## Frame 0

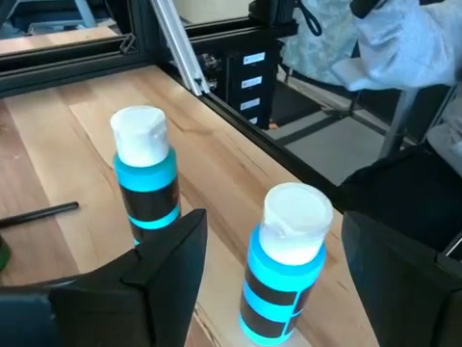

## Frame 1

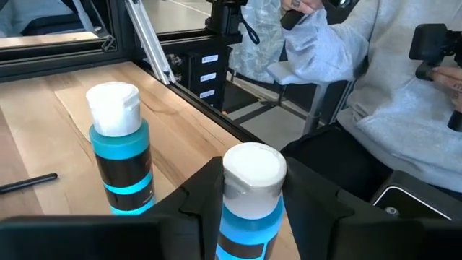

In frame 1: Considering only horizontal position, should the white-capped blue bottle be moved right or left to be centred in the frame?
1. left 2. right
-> 2. right
